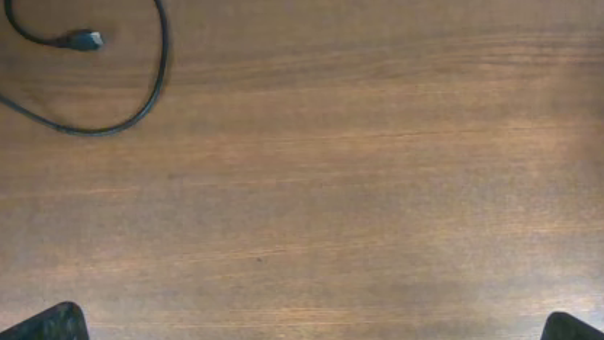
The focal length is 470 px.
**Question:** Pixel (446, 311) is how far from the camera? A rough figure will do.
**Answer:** 0.43 meters.

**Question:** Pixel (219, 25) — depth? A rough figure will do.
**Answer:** 0.50 meters.

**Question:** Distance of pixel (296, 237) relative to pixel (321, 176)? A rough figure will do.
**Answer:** 0.06 meters.

